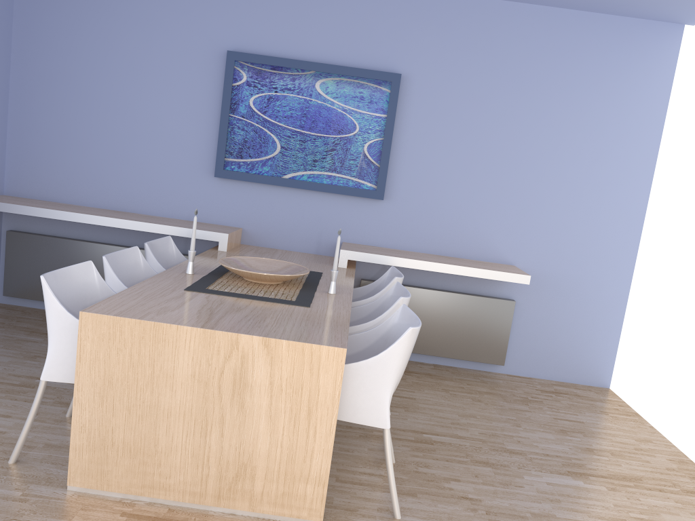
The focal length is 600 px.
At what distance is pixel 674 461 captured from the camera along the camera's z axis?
11.2 ft

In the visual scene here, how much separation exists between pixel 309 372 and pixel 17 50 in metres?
3.69

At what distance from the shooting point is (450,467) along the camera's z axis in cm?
297

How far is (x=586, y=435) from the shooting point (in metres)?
3.62

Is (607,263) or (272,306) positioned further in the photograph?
(607,263)

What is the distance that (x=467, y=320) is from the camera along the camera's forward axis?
14.8 feet

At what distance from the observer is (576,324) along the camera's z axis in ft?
15.0

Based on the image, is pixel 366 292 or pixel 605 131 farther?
pixel 605 131

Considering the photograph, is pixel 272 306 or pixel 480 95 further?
pixel 480 95

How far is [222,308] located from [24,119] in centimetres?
294

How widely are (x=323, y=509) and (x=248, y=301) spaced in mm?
953

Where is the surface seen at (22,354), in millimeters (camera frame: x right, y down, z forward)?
(-1985, 574, 3678)

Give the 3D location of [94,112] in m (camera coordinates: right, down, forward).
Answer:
(-1.87, -1.09, 4.44)

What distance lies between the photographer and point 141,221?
13.5 feet

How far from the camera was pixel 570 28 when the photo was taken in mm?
4260

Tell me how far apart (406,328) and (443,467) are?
78cm

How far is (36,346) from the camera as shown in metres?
3.84

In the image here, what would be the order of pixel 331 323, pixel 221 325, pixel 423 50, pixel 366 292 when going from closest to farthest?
pixel 221 325 → pixel 331 323 → pixel 366 292 → pixel 423 50

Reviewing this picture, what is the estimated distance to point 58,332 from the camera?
241 cm

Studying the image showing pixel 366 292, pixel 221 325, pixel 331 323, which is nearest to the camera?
pixel 221 325

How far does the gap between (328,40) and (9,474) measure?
10.9 ft

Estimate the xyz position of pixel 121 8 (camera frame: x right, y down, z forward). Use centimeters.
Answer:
(-162, -181, 433)

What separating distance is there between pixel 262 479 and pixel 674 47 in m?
4.03
